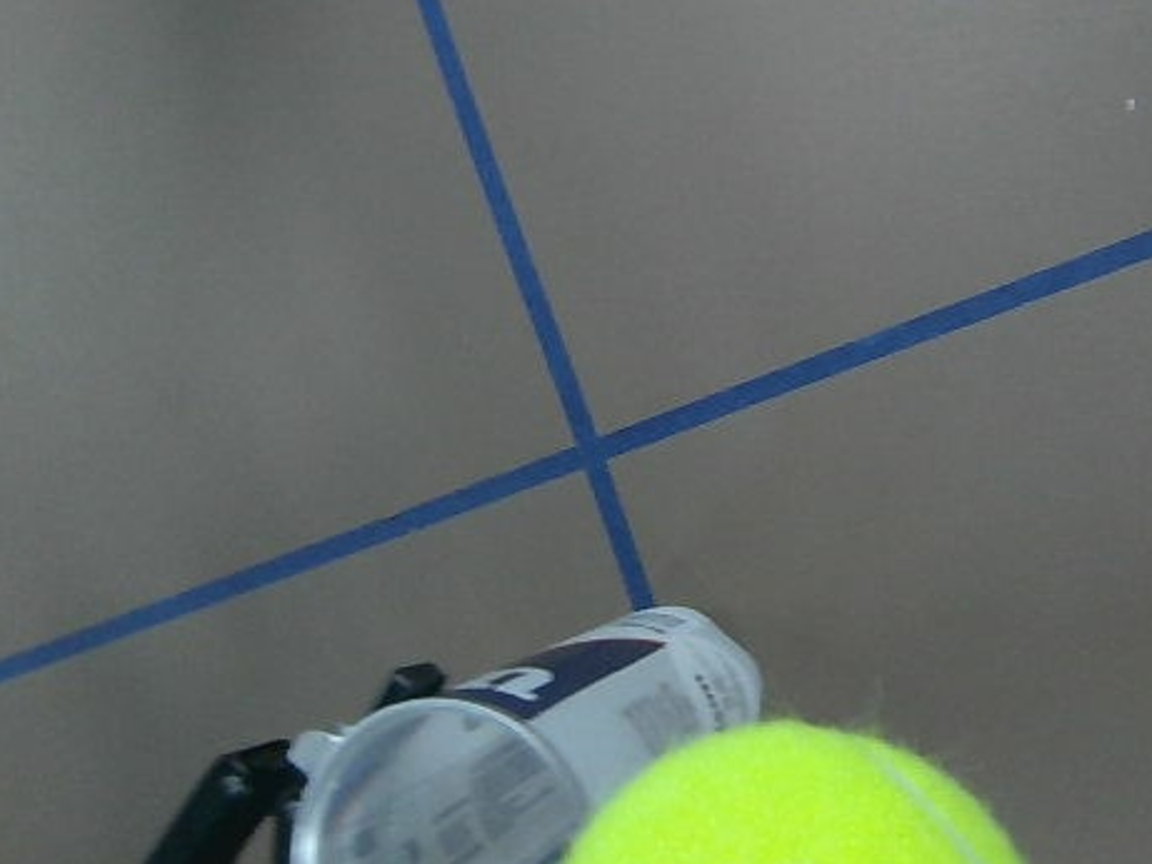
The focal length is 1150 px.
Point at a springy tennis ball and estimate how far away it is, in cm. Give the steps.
Location: (775, 827)
Edges: (585, 827), (1000, 827)
Span in the image = 1000 - 585 = 415 px
True span: about 5.0 cm
Distance from the camera = focal length * true span / span in the image = 1150 * 5.0 / 415 = 13.9 cm
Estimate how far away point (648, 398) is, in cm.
47.1
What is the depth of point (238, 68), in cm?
52.7
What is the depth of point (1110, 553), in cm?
42.7
